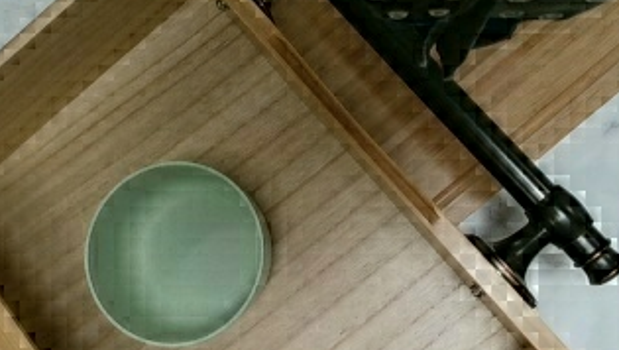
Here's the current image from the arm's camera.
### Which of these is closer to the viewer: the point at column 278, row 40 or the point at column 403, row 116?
point at column 278, row 40

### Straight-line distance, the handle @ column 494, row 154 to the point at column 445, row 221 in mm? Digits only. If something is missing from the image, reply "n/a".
57

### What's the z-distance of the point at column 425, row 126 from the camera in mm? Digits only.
427

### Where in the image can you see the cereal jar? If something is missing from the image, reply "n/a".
n/a

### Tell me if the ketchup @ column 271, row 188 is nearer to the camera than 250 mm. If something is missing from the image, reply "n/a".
n/a

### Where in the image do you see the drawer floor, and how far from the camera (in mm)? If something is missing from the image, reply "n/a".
column 366, row 272, 403 mm

